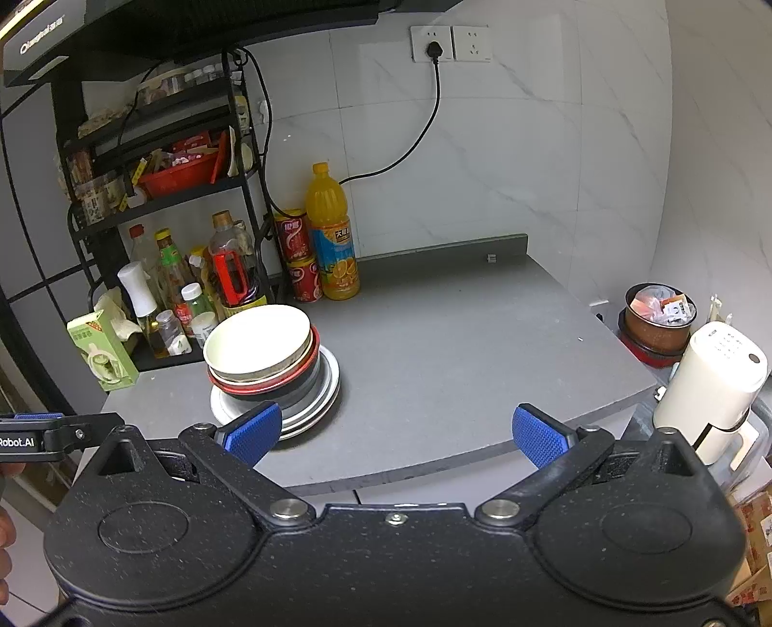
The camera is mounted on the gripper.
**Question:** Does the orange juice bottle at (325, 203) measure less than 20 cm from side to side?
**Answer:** yes

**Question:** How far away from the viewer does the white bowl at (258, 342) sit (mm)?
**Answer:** 474 mm

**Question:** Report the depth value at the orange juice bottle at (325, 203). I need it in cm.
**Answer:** 63.6 cm

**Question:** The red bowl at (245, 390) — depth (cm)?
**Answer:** 39.3 cm

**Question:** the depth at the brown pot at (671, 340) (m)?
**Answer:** 0.746 m

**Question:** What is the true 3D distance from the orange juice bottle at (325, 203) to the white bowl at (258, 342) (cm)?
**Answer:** 30.1 cm

